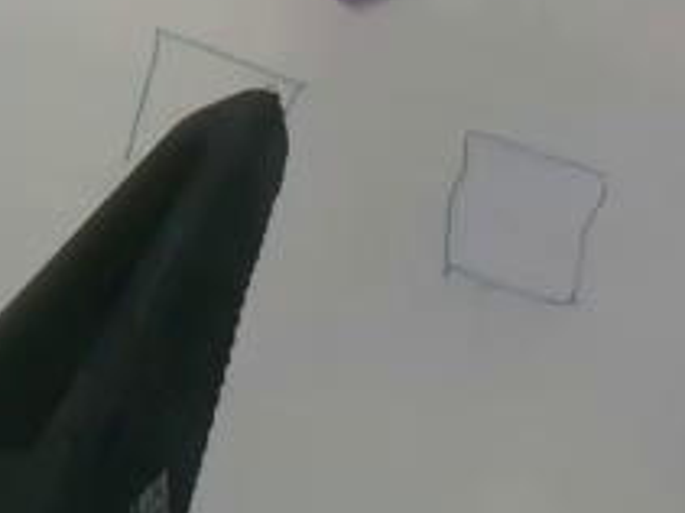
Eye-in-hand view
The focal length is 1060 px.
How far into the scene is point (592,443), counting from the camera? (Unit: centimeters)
roughly 36 centimeters
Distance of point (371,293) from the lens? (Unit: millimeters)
roughly 371 millimeters
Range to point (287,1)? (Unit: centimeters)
roughly 37 centimeters
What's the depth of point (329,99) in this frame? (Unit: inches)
roughly 15 inches
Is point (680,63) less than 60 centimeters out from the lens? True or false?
true
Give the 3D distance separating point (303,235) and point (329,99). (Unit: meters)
roughly 0.05 meters
